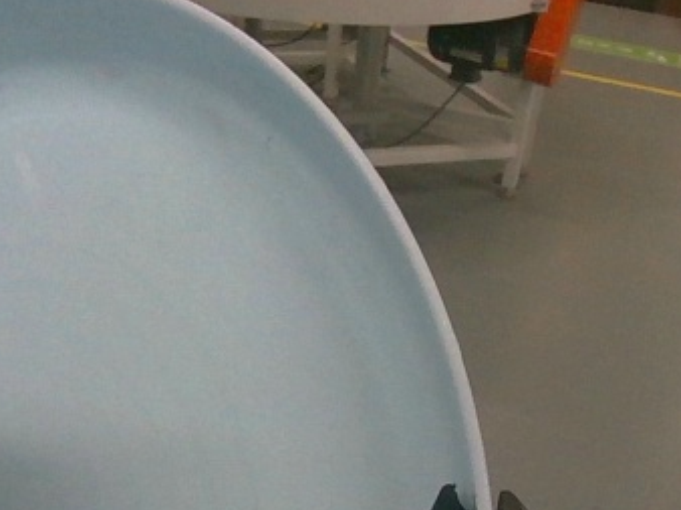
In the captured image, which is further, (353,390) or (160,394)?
(160,394)

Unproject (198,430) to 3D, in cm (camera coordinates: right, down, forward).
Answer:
(-2.2, 2.7, 12.3)

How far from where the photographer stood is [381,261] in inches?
4.04

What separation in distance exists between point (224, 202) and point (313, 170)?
18mm

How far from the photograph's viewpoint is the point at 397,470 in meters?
0.10

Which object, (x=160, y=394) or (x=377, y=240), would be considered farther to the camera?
(x=160, y=394)

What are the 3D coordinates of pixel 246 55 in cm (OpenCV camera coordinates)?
(-1.3, -2.8, 11.7)

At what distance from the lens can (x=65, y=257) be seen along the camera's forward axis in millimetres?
139

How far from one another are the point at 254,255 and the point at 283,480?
0.03 metres

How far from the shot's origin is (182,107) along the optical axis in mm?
132

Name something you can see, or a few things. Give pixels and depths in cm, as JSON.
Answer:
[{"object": "blue tray", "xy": [83, 414], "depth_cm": 13.1}]

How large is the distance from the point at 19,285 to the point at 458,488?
89 mm

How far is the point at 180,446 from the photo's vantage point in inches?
4.84

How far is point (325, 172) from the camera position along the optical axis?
0.378 feet

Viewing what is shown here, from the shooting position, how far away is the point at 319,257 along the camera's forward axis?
12.0cm

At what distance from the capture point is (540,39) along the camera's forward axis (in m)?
2.12

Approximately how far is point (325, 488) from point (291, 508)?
0.01 metres
